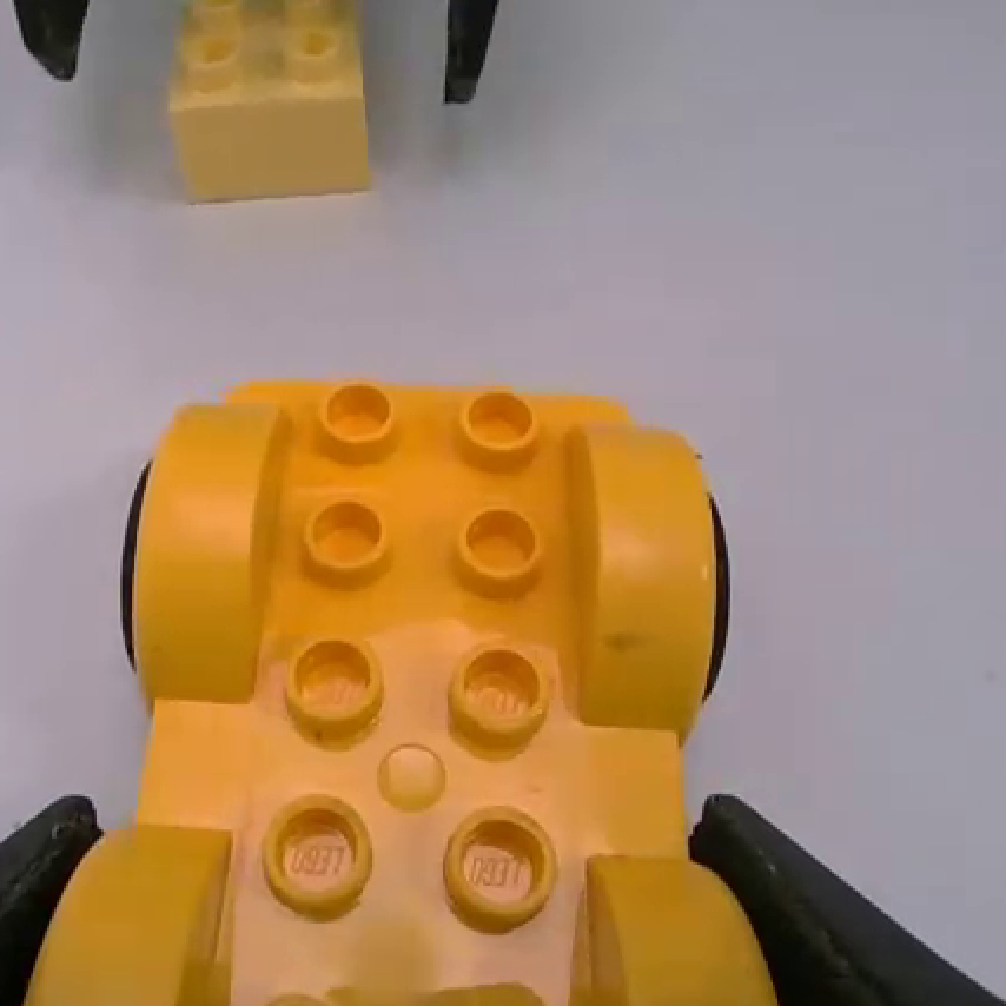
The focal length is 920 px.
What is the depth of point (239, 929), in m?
0.078
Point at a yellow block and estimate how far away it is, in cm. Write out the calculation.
Position in the image: (265, 90)
Edges: (169, 94), (362, 80)
Size in pixels = sqrt((362 - 169)^2 + (94 - 80)^2) = 194 px
Physical size: about 3.2 cm
Depth = focal length * physical size / size in pixels = 920 * 3.2 / 194 = 15.2 cm
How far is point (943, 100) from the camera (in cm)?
17.4
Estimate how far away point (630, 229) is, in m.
0.158
